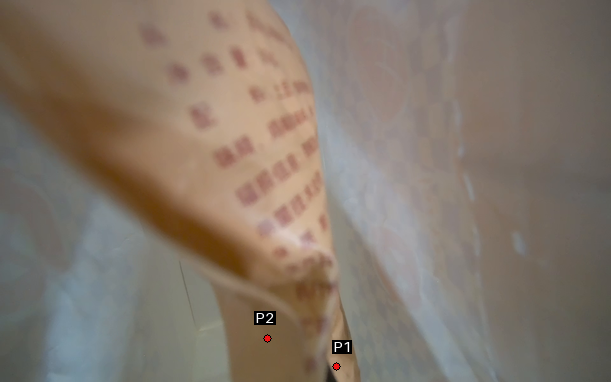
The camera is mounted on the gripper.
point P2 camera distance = 0.075 metres
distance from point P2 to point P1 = 0.031 metres
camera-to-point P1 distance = 0.083 metres
